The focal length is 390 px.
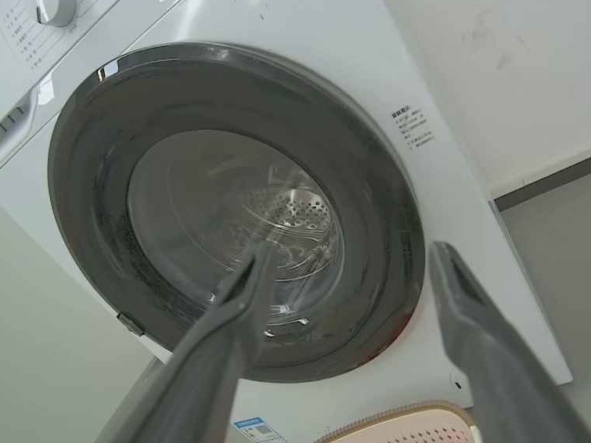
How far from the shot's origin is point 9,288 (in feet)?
4.092

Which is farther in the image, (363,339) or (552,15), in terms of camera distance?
(552,15)

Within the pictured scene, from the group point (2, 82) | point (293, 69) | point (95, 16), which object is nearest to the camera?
point (293, 69)

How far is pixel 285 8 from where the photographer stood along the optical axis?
38.1cm

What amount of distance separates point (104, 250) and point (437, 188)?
463 millimetres

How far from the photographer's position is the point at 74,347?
4.352 ft

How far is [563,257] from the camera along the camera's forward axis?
30.13 inches

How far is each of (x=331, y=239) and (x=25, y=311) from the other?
45.13 inches

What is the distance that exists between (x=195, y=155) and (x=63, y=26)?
19.1 centimetres

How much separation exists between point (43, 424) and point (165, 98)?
3.886ft

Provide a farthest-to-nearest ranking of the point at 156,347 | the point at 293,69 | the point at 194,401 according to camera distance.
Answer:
1. the point at 156,347
2. the point at 293,69
3. the point at 194,401

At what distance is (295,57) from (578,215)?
0.806m

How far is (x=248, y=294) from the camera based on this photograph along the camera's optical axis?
0.096 meters

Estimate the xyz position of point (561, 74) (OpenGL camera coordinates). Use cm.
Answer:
(61.4, 34.3, -82.9)

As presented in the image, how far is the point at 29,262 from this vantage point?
132.1 centimetres

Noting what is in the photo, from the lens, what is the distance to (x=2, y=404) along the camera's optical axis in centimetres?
111.1

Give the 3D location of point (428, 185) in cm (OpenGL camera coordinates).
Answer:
(15.1, 4.2, -42.9)

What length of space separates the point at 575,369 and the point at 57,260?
0.850 meters

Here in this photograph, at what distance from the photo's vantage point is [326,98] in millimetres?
364

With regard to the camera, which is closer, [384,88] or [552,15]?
[384,88]

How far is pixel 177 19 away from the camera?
1.368ft

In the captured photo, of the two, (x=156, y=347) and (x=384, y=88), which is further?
(x=156, y=347)

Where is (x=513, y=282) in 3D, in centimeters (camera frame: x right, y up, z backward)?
(27.8, -7.9, -46.5)
